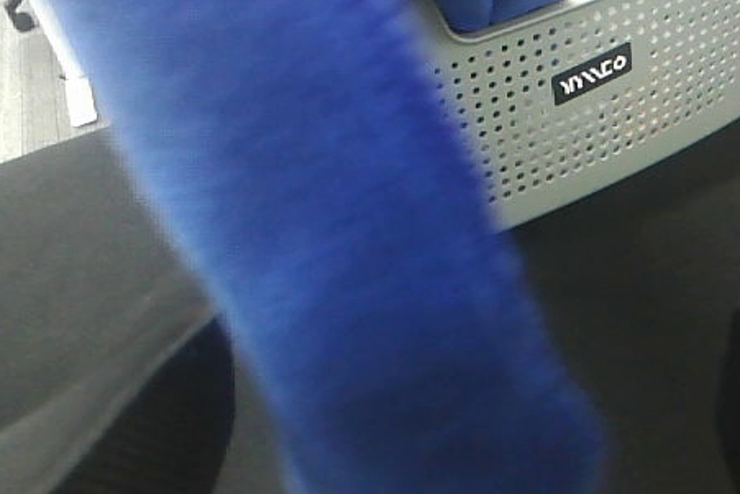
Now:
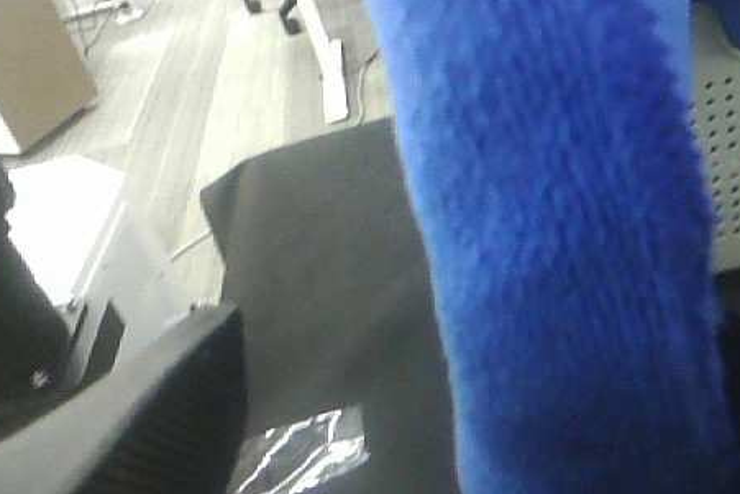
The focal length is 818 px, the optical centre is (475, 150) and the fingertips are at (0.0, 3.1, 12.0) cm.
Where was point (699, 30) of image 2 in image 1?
[421, 20]
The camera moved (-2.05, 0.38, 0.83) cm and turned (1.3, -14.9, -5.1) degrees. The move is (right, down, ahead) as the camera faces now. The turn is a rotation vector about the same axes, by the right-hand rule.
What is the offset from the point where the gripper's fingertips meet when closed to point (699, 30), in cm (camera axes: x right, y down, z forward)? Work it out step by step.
Same point in image 1: (421, 20)
Lens distortion: small
With the camera's turn undone = (421, 20) rotated by (-1.3, 14.9, 5.1) degrees = (647, 42)
Shift in x = 647 − 699 = -52 px
Pixels from centre = 647 − 475 = 172 px
Depth = (focal length × move right − pixels from centre × move ahead) / shift = (818 × (-2.05) − 172 × 0.83) / (-52) = (-1676.9 − 142.76) / (-52) = -1819.66 / (-52) = 35.0 cm
Right of the camera = (x − centre x) × depth / focal length = (699 − 475) × 35.0 / 818 = 9.6 cm
Down from the camera = (y − centre y) × depth / focal length = (30 − 150) × 35.0 / 818 = -5.1 cm
From the fingertips = (right, down, depth) − fingertips = (9.6, -5.1, 35.0) − (0.0, 3.1, 12.0) = (9.6, -8.2, 23.0) cm
Between the fingers? no
